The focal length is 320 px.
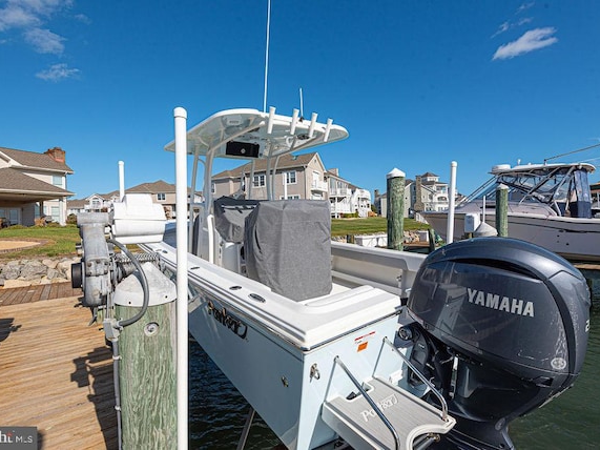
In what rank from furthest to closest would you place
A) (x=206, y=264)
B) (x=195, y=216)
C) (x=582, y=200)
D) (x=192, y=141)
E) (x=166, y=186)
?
1. (x=166, y=186)
2. (x=582, y=200)
3. (x=195, y=216)
4. (x=192, y=141)
5. (x=206, y=264)

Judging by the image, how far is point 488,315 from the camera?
5.49 feet

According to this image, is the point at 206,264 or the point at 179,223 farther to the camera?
the point at 206,264

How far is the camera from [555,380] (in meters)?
1.55

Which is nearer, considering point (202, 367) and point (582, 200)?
point (202, 367)

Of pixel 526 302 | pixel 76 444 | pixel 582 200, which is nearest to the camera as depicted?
pixel 526 302

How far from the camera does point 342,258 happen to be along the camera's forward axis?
4.17 meters

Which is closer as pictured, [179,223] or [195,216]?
[179,223]

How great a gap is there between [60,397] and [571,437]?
4684 millimetres

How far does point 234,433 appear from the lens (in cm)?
296

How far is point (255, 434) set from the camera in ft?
9.74

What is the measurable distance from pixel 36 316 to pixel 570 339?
20.3 feet

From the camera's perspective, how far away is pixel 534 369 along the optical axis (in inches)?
61.3

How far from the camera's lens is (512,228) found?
9764mm

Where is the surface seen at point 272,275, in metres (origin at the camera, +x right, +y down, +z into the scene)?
(-0.24, 0.45, 2.85)

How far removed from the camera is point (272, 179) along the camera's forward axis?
4626 millimetres

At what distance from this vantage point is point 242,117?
3.05 meters

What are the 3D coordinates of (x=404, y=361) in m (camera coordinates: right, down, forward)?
(0.67, 0.88, 2.06)

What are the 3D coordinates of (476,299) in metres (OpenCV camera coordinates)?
(0.95, 0.40, 1.72)

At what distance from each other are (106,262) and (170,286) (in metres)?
0.41

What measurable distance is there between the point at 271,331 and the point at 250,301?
1.04ft

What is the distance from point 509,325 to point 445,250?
547 mm

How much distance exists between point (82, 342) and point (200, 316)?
1.88 m
